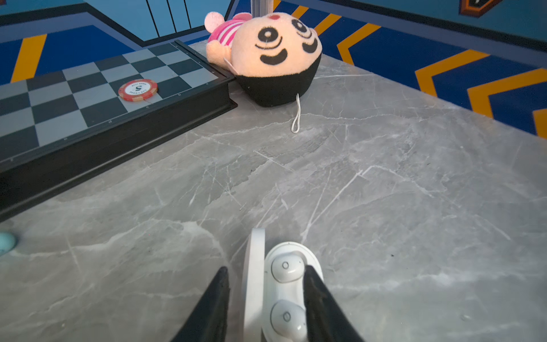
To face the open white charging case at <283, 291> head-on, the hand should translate zero inches to the right and one inch down.
